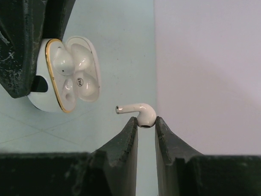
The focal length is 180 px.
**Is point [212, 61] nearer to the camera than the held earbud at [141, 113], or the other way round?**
The held earbud at [141, 113]

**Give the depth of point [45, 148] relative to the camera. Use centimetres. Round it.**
Around 37cm

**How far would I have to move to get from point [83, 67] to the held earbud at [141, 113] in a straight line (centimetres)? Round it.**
Around 5cm

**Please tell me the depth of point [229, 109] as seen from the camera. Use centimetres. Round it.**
Around 63cm

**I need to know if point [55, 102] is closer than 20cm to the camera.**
Yes

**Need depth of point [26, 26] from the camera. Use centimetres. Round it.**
Around 10cm

